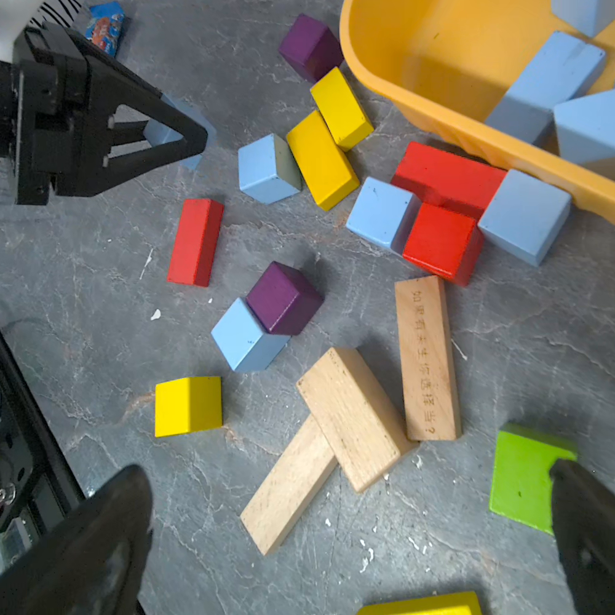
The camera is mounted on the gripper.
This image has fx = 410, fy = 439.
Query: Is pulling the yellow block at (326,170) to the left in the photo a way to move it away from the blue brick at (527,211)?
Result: yes
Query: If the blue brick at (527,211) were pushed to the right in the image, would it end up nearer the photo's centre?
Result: no
